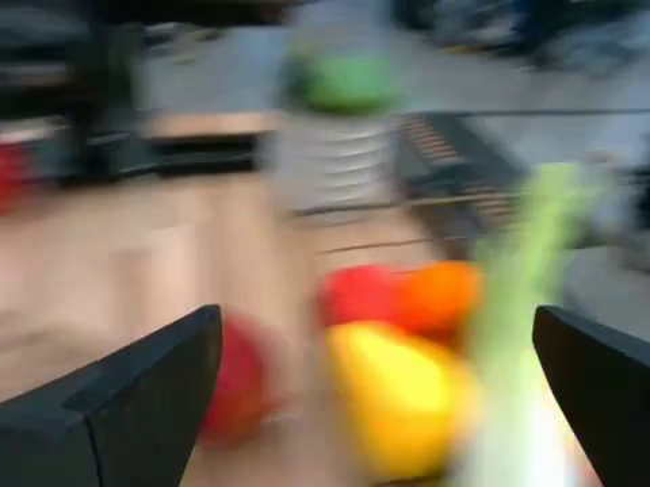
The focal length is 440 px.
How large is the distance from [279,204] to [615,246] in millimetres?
1835

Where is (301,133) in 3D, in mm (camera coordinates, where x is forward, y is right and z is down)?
(429, -22, -107)

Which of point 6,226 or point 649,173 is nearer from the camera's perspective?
point 6,226

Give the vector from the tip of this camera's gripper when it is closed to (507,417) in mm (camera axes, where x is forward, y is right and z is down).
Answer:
(93, 70, 63)

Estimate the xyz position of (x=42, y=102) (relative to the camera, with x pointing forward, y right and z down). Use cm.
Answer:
(23.3, -14.6, -7.3)

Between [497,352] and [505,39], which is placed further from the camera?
[505,39]

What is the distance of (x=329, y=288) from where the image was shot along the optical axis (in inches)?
11.66

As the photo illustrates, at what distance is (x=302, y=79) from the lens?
1.375ft

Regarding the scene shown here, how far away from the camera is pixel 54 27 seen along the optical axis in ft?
0.681

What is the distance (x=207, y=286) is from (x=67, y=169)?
232 mm

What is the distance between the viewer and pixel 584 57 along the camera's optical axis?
11.411 feet

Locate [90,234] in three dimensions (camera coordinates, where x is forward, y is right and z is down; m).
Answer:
(0.448, -0.234, -0.009)

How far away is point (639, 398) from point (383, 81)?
0.401m

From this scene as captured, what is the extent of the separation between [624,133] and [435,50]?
1.641 meters

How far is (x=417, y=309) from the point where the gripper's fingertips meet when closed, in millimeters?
178

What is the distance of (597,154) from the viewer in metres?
2.386

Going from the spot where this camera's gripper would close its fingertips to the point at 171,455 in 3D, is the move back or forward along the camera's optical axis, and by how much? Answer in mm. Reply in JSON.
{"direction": "back", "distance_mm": 28}

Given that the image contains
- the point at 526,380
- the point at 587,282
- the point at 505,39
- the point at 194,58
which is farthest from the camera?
the point at 505,39

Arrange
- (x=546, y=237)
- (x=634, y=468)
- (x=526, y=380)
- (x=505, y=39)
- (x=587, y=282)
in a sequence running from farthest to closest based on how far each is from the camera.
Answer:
(x=505, y=39) > (x=587, y=282) > (x=546, y=237) > (x=526, y=380) > (x=634, y=468)

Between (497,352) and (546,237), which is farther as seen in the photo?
(546,237)

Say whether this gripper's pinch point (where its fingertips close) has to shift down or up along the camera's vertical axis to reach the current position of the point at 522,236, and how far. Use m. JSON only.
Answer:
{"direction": "up", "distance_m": 0.024}

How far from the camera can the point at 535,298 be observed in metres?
0.250

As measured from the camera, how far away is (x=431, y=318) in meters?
0.277

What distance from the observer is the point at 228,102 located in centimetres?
259.0

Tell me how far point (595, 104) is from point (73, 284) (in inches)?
137.74

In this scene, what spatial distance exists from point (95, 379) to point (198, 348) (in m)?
0.024

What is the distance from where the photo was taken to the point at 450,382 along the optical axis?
9.06 inches
